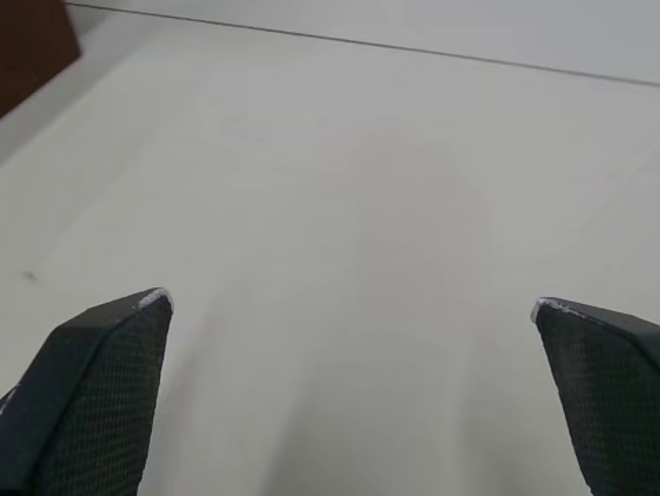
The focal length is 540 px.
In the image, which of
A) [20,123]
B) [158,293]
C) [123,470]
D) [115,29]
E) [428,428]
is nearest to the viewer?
[123,470]

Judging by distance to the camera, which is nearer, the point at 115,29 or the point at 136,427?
the point at 136,427

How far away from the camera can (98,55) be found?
0.863 ft

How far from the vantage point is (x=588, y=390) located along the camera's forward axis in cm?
8.4

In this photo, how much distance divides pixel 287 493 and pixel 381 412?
3.0 centimetres

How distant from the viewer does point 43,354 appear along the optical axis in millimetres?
67

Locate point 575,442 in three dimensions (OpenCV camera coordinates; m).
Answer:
(0.040, 0.032, 0.088)

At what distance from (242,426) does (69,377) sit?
0.235 ft

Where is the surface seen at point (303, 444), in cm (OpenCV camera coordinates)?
(-0.6, 4.7, 12.7)

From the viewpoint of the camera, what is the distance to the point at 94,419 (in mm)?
65

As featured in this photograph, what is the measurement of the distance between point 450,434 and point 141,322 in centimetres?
7.9

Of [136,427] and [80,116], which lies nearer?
[136,427]

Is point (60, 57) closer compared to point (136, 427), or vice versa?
point (136, 427)

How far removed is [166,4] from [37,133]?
0.119 m

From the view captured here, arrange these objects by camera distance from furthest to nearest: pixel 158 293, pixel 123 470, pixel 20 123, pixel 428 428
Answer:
pixel 20 123
pixel 428 428
pixel 158 293
pixel 123 470

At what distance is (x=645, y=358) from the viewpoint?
0.072 meters

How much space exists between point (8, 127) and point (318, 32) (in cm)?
14.8

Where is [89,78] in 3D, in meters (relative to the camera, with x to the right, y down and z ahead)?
(-0.112, -0.079, 0.250)

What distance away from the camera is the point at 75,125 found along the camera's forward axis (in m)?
0.224

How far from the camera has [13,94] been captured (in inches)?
9.03

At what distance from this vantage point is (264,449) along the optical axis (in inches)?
4.93

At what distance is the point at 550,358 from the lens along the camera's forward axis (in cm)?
9.6
